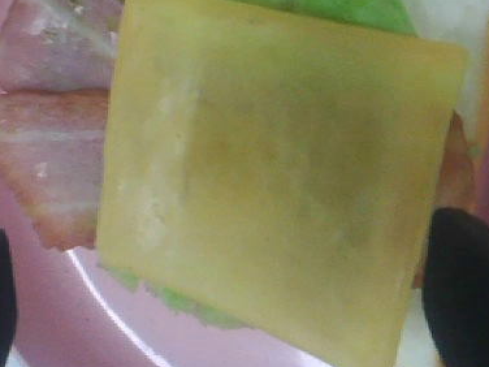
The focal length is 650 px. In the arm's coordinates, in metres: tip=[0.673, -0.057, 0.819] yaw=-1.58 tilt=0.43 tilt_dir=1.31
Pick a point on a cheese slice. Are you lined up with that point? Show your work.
Cheese slice: pixel (275, 137)
Spot straight below the gripper: (271, 190)
Offset right in the picture ≈ 0.000 m
Offset up in the picture ≈ 0.013 m
Picture right, in the arm's axes = (cos(yaw), sin(yaw)) = (cos(-1.58), sin(-1.58)) = (-0.009, -1.000)
Picture up, in the arm's axes = (-sin(yaw), cos(yaw)) = (1.000, -0.009)
Move = offset right × picture right + offset up × picture up = 0.000 × (-0.009, -1.000) + 0.013 × (1.000, -0.009) = (0.013, 0.000) m
Goal = tip + move = (0.673, -0.057) + (0.013, 0.000) = (0.686, -0.057) m
Length of the move = √(0.013² + 0.000²) = 0.013 m
Lined up (within 0.02 m)? 0.013 < 0.02, so yes
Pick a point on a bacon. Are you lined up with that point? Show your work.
Bacon: pixel (43, 137)
Spot straight below the gripper: (271, 190)
Offset right in the picture ≈ -0.069 m
Offset up in the picture ≈ 0.002 m
Picture right, in the arm's axes = (cos(yaw), sin(yaw)) = (cos(-1.58), sin(-1.58)) = (-0.009, -1.000)
Picture up, in the arm's axes = (-sin(yaw), cos(yaw)) = (1.000, -0.009)
Move = offset right × picture right + offset up × picture up = -0.069 × (-0.009, -1.000) + 0.002 × (1.000, -0.009) = (0.003, 0.069) m
Goal = tip + move = (0.673, -0.057) + (0.003, 0.069) = (0.676, 0.012) m
Length of the move = √(0.003² + 0.069²) = 0.069 m
Lined up (within 0.02 m)? 0.069 ≥ 0.02, so no
